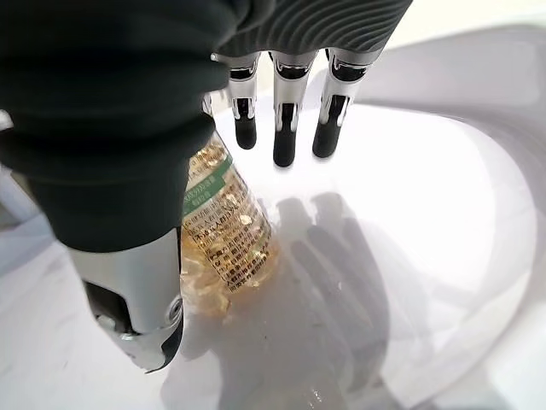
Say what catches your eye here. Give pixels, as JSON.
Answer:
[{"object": "bottle", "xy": [224, 230]}]

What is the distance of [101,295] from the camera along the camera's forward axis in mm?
68

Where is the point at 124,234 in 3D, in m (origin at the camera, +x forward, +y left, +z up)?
(0.061, 0.033, -0.006)

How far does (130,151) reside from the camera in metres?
0.051

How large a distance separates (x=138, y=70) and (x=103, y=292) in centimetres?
5.4

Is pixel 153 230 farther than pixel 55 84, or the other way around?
pixel 153 230

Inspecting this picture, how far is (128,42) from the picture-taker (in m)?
0.043

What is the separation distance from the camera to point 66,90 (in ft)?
0.139

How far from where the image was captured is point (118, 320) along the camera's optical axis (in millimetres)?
73

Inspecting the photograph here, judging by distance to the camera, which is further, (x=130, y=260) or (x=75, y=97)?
(x=130, y=260)

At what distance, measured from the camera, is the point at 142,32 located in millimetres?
43

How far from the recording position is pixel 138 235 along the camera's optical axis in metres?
0.062

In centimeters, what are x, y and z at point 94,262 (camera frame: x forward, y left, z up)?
(6.3, 4.1, -1.3)

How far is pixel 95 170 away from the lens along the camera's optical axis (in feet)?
0.164

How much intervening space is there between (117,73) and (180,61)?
0.011m

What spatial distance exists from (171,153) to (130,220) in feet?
0.060
